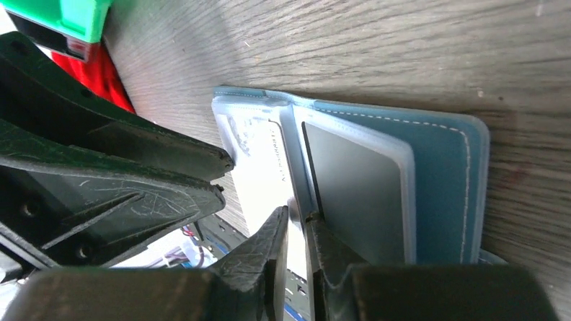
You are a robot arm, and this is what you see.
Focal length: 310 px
Question: Which way, and how far, should the hand shift sideways to be centered on the red cloth located at (x=96, y=75) in cm? Answer in JSON. Positive means right.
Answer: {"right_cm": -27}

Question: If the gripper moves 60cm in the direction it points, is it still short of the red cloth located at (x=96, y=75), or not? Answer in JSON.
Answer: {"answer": false}

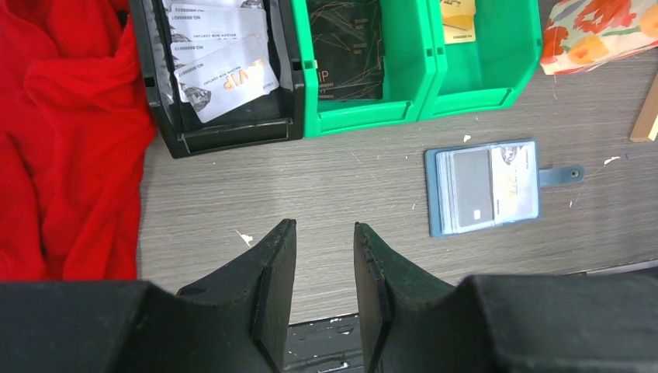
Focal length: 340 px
Question: Which way, and how far, should the hand shift sideways to be centered on the grey card located at (x=472, y=166) in cm? Answer in JSON. Count right as positive.
Answer: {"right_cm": 17}

Question: If the gripper moves 30cm in the direction it points, is it still short of the credit card located at (x=229, y=77), or not? Answer in JSON.
Answer: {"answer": false}

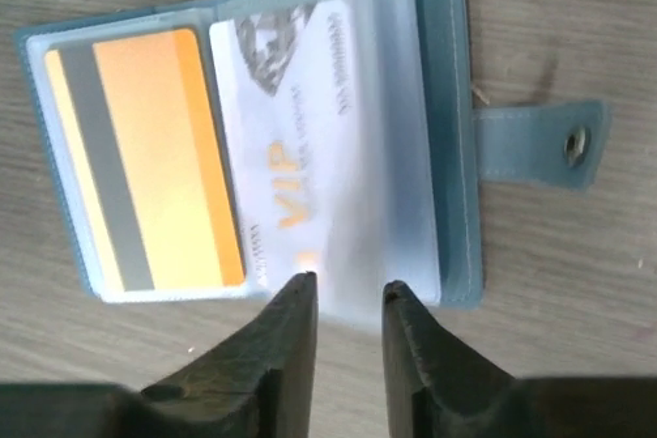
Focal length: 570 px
Question: Which way, and how far, should the hand shift sideways to be centered on the card holder located at (x=521, y=144) in cm? Answer in JSON. Count right as positive.
Answer: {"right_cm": 5}

Question: If the gripper moves 9.2cm in the direction it points, is it still short of the card holder located at (x=521, y=144), or not? Answer in JSON.
Answer: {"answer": false}

